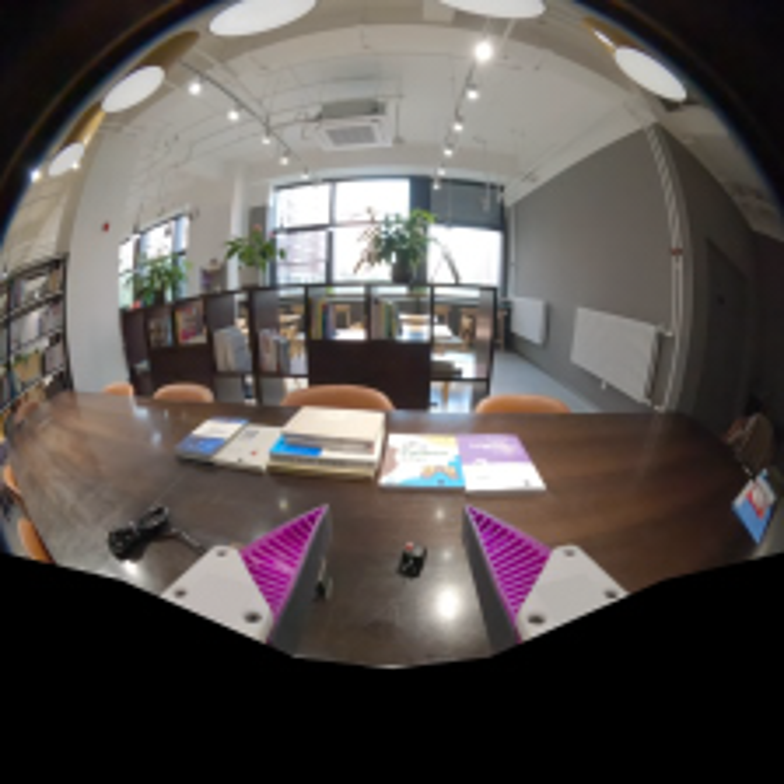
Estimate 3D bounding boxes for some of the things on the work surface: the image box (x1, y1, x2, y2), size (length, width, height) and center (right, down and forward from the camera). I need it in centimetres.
small black object: [399, 542, 427, 578], [3.9, 3.2, 3.9], [3.2, 28.2, 45.5] cm

